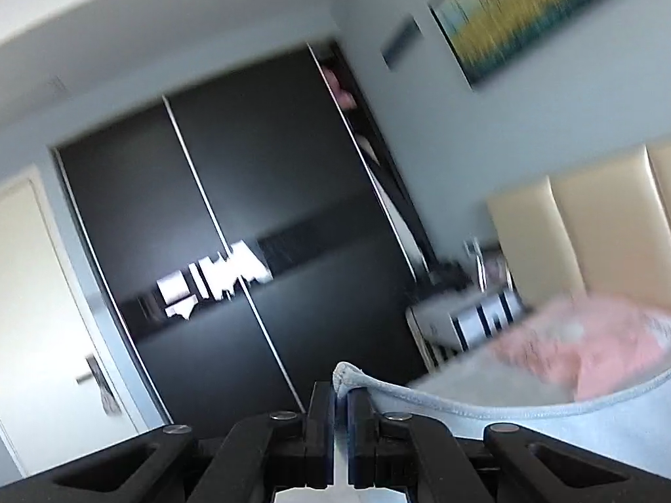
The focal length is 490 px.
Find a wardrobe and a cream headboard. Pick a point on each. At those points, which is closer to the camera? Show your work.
Wardrobe: at (236, 225), depth ≈ 261.4 cm
Cream headboard: at (652, 222), depth ≈ 118.1 cm
Depths: 118.1 < 261.4
Closer: cream headboard
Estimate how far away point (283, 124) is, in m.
2.680
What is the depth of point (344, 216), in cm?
275.1
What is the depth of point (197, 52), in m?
2.543
